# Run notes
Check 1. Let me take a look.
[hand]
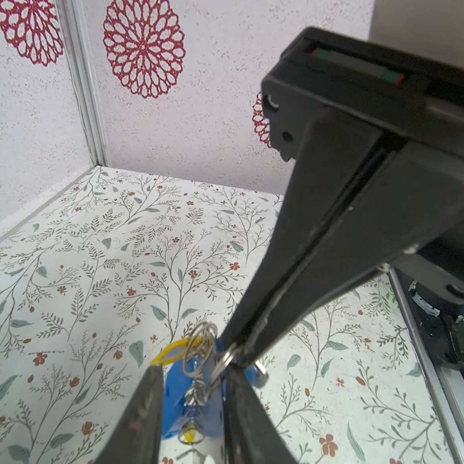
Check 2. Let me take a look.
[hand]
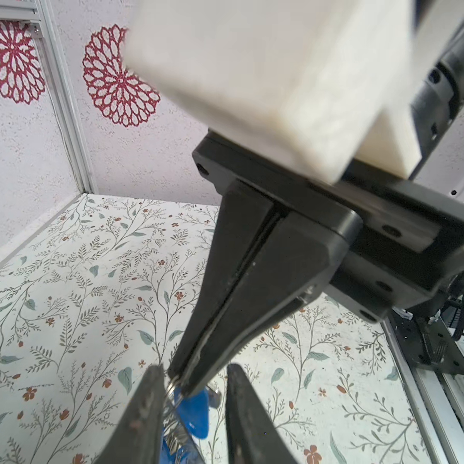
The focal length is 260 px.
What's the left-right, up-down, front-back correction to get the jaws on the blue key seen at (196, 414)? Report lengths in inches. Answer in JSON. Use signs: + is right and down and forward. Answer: {"right_in": 0.1, "down_in": 1.1, "forward_in": 0.2}
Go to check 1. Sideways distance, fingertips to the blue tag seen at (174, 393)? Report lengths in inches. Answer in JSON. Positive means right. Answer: {"right_in": -0.2}
